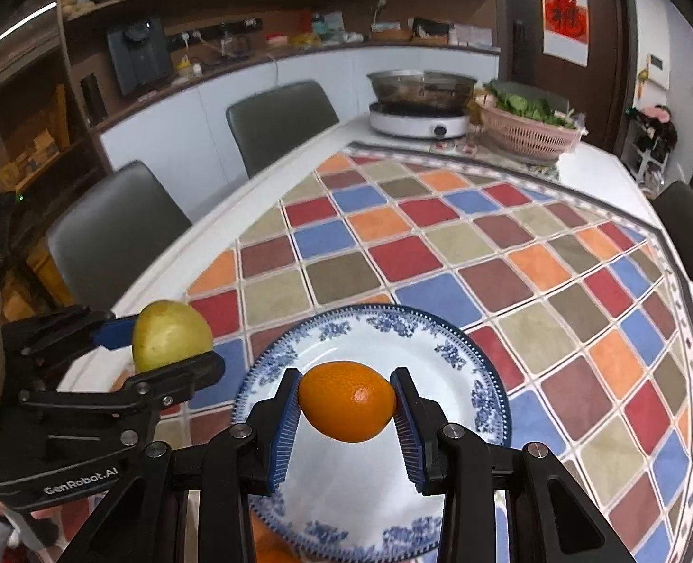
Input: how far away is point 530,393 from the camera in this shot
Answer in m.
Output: 0.199
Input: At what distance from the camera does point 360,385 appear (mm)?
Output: 95
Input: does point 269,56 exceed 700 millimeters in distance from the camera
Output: Yes
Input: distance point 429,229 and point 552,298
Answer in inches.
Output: 6.9
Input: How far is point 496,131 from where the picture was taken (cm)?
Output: 48.4
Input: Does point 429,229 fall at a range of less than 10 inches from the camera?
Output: No
